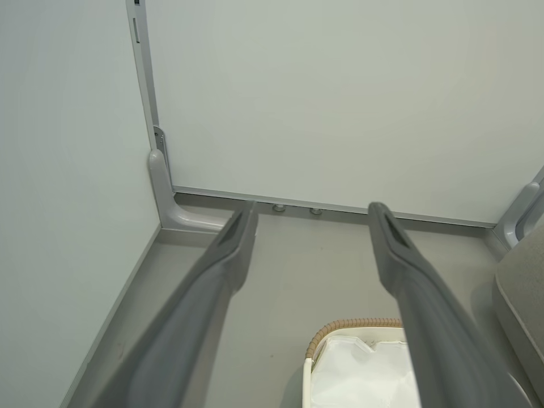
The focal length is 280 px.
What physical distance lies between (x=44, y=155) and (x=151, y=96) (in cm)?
32.4

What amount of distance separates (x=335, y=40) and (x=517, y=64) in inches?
15.06

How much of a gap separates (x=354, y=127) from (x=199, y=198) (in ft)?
1.54

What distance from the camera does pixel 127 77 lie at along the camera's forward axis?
1.372 feet

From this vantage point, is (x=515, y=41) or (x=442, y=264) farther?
(x=442, y=264)

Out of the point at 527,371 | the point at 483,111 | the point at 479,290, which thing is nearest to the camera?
the point at 527,371

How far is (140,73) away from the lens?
1.485 ft

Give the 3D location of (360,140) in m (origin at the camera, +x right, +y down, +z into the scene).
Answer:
(0.205, -0.148, 0.615)

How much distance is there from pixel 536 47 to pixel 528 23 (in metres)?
0.06

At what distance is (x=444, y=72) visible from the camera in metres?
0.51

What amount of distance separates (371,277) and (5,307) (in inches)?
24.78

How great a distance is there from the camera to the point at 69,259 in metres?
0.36

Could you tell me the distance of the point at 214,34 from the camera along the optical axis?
19.79 inches

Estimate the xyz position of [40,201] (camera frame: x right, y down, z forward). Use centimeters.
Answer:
(-23.5, -0.3, 29.9)

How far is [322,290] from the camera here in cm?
62.2

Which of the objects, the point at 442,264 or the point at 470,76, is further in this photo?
the point at 442,264

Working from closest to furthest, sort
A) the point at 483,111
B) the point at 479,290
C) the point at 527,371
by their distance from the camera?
1. the point at 527,371
2. the point at 483,111
3. the point at 479,290

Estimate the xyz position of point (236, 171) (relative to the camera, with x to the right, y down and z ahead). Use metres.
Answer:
(-0.086, -0.080, 0.691)

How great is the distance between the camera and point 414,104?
0.55 meters

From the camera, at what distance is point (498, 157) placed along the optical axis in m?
0.61

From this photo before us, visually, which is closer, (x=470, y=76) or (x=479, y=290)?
(x=470, y=76)

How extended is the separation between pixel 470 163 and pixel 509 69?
0.737ft

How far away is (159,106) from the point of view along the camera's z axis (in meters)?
0.60
